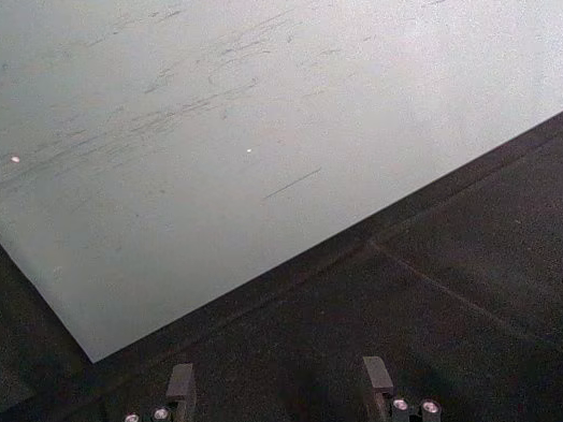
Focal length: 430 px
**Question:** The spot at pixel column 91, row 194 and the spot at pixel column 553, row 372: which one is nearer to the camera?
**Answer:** spot at pixel column 553, row 372

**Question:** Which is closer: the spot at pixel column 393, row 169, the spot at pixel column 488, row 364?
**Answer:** spot at pixel column 488, row 364

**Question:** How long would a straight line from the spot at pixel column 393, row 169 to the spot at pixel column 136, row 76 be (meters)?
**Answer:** 0.499

